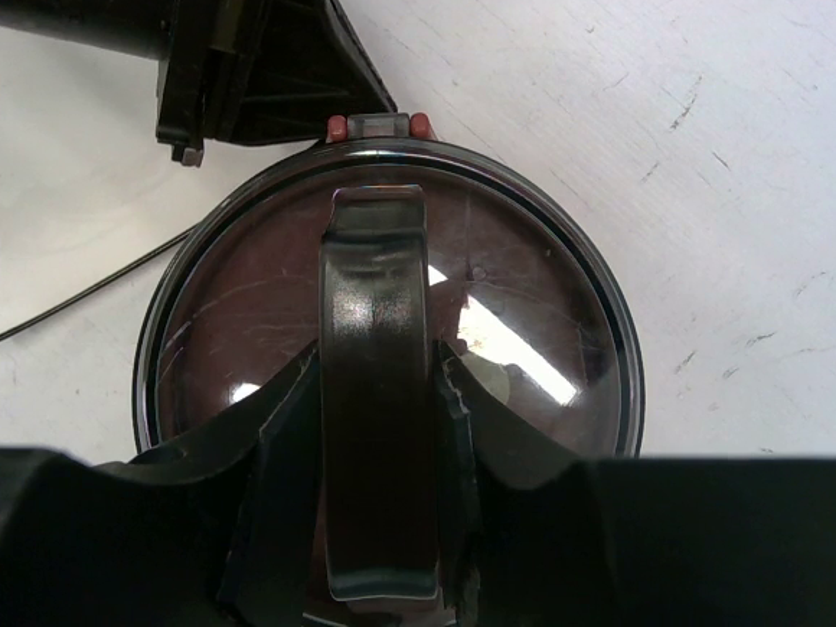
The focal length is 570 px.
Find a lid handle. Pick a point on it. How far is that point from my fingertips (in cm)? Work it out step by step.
Where the fingertips would meet: at (381, 352), depth ≈ 14.9 cm
Lid handle: at (372, 265), depth ≈ 12.2 cm
Ahead = object depth − fingertip depth = 12.2 − 14.9 = -2.7 cm
Right of the fingertips ≈ -0.1 cm
Down from the fingertips ≈ -2.2 cm
Distance = √(ahead² + right² + down²) = √((-2.7)² + (-0.1)² + (-2.2)²) = 3.5 cm
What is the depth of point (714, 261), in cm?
30.3
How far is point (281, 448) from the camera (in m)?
0.08
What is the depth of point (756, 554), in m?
0.03
